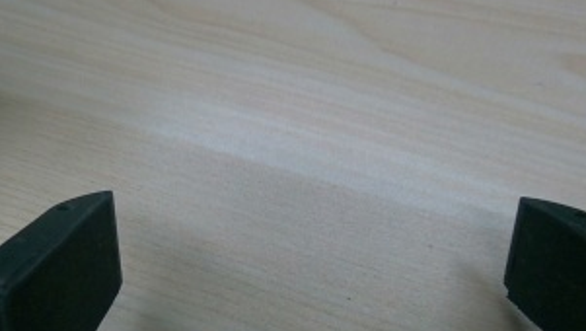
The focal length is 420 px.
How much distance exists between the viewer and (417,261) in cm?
14.0

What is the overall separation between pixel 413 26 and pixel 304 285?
0.13 meters

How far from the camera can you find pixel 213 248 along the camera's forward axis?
0.476 ft

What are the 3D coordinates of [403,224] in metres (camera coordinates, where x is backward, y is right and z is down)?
(-0.147, 0.038, 0.021)

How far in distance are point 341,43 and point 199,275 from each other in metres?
0.12

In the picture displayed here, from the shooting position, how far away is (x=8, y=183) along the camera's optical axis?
0.16m

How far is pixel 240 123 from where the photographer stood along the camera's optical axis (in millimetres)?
172

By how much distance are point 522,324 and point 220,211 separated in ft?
0.34

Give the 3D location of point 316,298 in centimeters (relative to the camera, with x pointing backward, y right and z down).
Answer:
(-13.5, 0.7, 4.3)

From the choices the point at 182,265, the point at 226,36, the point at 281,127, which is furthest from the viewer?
the point at 226,36

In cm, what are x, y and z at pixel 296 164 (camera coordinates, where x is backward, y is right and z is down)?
(-16.1, 0.1, 0.0)

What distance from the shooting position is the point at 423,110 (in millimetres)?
172

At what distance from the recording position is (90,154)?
0.547ft

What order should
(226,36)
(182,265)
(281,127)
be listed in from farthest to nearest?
(226,36) > (281,127) > (182,265)

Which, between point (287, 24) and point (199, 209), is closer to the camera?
point (199, 209)

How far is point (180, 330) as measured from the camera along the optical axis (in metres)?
0.13

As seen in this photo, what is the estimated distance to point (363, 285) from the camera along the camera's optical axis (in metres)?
0.14

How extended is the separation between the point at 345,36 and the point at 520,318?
5.20 inches

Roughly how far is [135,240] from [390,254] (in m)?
0.09

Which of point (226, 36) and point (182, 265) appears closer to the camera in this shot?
point (182, 265)

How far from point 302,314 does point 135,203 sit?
0.241ft

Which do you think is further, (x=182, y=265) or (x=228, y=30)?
(x=228, y=30)

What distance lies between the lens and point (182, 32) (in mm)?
201
